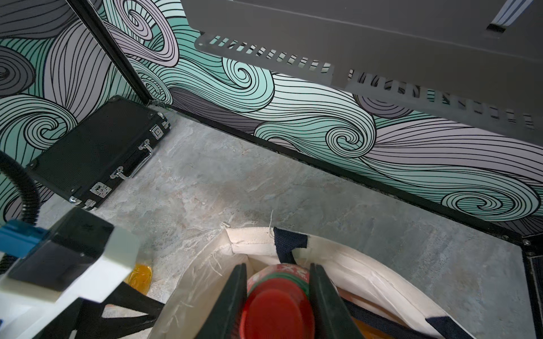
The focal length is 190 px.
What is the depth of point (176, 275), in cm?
41.5
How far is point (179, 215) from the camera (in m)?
0.481
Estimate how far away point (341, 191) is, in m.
0.518
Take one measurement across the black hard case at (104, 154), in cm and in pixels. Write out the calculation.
Actual span: about 21.5 cm
Edge pixels: (78, 124), (126, 179)
Span in pixels = sqrt((126 - 78)^2 + (179 - 124)^2) = 73 px
